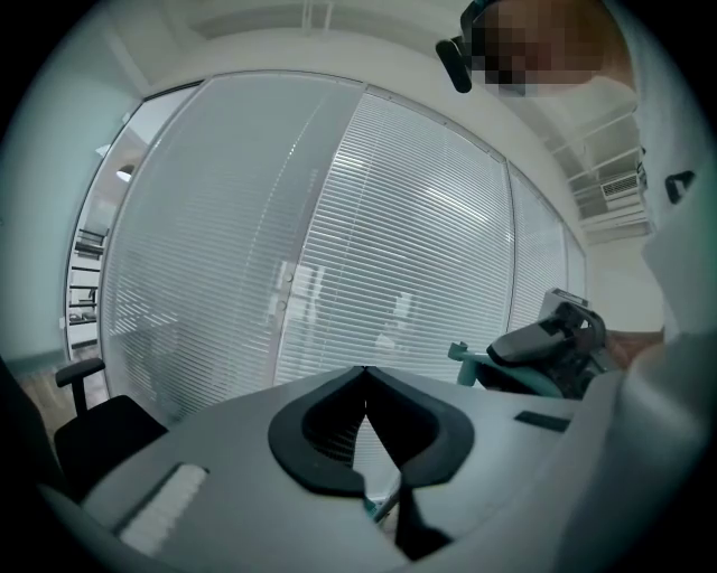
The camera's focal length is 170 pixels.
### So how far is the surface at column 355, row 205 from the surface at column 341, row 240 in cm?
~15.4 centimetres.

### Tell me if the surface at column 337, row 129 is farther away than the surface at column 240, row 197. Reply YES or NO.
YES.

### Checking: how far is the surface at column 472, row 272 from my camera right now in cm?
~70.7 centimetres.

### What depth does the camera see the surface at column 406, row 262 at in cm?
~64.2 centimetres.

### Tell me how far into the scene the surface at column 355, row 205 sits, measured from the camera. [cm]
~61.4 centimetres.

